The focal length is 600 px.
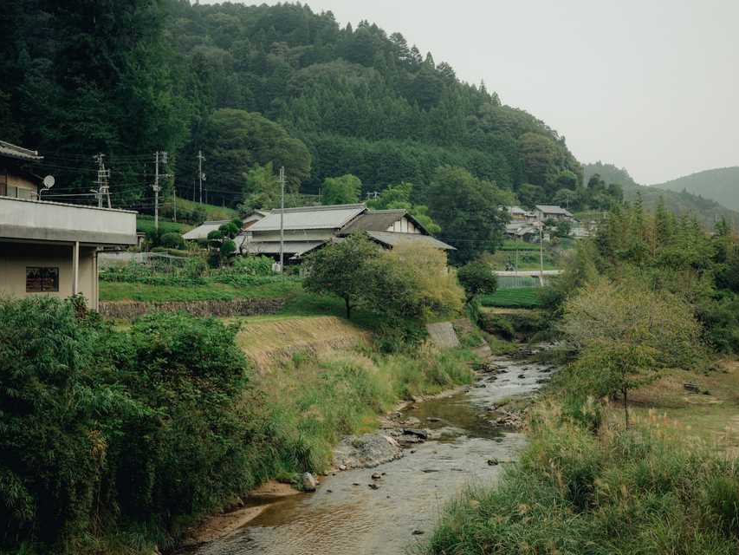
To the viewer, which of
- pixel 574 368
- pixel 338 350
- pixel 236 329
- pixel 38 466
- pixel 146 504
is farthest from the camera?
pixel 338 350

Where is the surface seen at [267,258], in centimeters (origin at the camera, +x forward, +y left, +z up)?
(4018, 684, 125)

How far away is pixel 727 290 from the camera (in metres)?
38.9

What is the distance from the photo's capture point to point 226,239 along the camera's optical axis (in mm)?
42682

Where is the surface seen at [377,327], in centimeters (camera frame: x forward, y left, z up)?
(3325, -44, -278)

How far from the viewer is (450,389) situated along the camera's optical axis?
29117mm

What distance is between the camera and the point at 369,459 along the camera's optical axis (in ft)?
59.3

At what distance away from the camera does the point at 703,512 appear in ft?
30.3

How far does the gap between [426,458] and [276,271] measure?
944 inches

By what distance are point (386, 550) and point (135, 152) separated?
126 feet

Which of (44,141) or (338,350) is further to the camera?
(44,141)

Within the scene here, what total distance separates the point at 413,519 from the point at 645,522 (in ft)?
17.8

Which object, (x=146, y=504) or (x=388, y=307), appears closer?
(x=146, y=504)

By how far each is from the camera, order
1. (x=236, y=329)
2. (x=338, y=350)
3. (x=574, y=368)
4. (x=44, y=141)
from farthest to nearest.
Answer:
(x=44, y=141) > (x=338, y=350) > (x=574, y=368) > (x=236, y=329)

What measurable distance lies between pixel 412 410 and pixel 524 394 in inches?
225

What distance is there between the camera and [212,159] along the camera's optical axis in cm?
7692

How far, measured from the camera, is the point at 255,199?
6689 cm

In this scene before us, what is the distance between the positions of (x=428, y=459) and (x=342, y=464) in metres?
2.67

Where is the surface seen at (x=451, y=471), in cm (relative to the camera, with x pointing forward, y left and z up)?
(1688, -234, -550)

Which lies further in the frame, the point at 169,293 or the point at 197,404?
the point at 169,293

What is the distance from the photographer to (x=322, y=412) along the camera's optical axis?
1986 cm

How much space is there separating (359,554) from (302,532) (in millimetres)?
1694

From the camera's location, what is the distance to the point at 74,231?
1848cm
